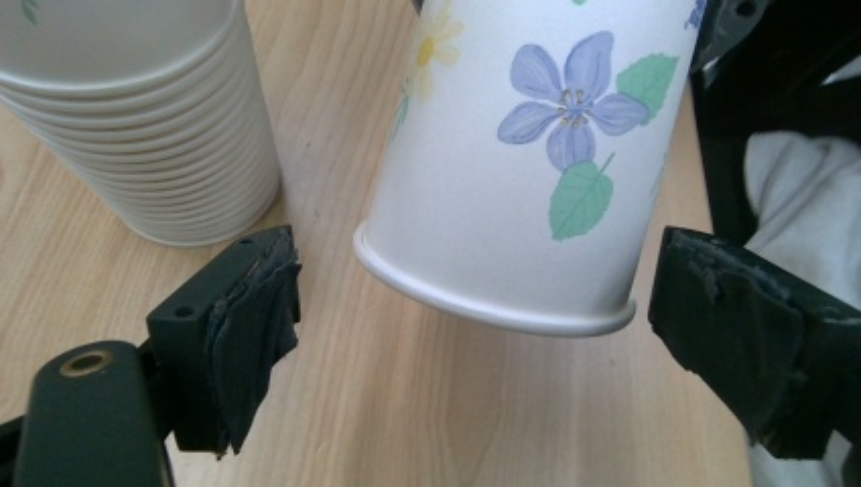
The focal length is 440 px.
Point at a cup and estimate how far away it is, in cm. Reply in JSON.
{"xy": [539, 153], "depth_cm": 7.7}
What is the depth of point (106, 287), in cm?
17.6
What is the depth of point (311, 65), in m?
0.239
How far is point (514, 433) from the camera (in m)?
0.180
